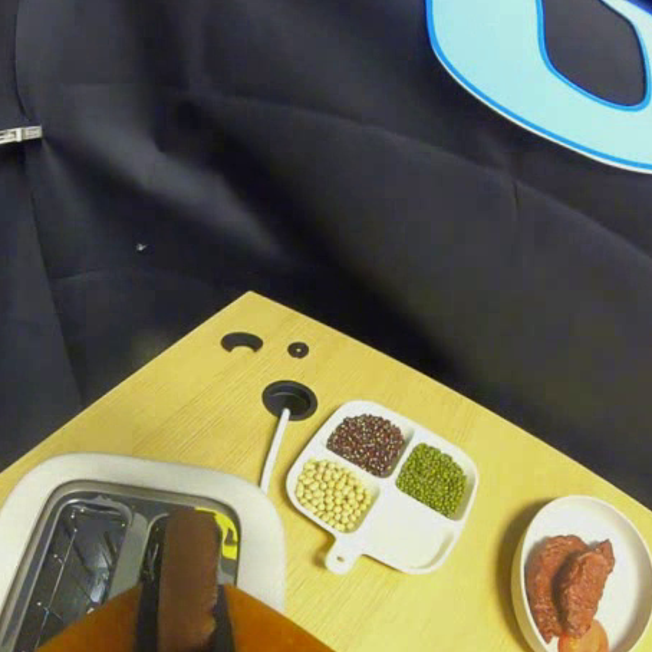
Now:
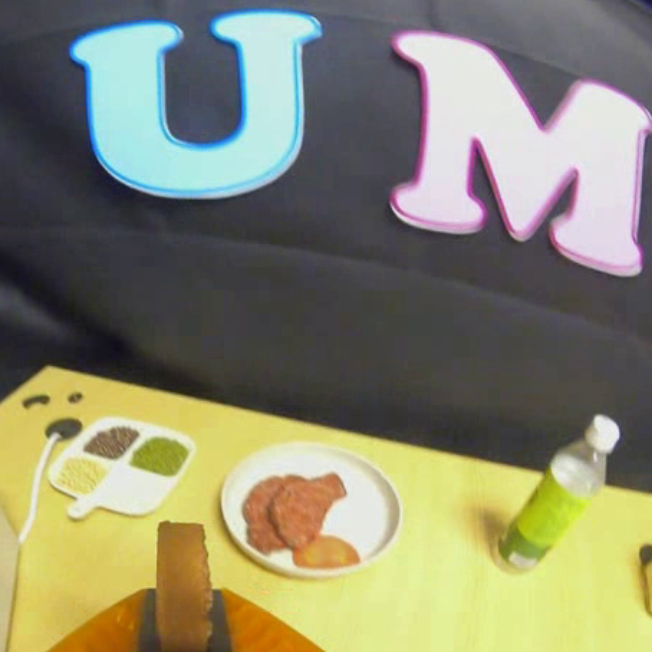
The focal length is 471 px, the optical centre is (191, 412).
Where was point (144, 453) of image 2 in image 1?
[414, 471]
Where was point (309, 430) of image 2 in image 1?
[575, 469]
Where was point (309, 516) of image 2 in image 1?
[589, 598]
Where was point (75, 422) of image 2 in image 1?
[305, 393]
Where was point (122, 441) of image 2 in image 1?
[385, 445]
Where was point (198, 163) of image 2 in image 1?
[585, 114]
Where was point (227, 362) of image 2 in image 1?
[513, 357]
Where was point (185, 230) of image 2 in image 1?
[537, 179]
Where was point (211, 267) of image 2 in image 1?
[553, 238]
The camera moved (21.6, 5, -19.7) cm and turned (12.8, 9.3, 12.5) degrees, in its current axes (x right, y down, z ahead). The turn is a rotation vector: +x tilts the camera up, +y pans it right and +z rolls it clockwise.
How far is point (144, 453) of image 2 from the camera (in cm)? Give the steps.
In image 1: (414, 471)
Lens distortion: too large to triangulate
Depth by eye ≈ 59.2 cm
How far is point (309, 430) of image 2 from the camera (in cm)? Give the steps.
In image 1: (575, 469)
Lens distortion: too large to triangulate
Depth by eye ≈ 65.2 cm
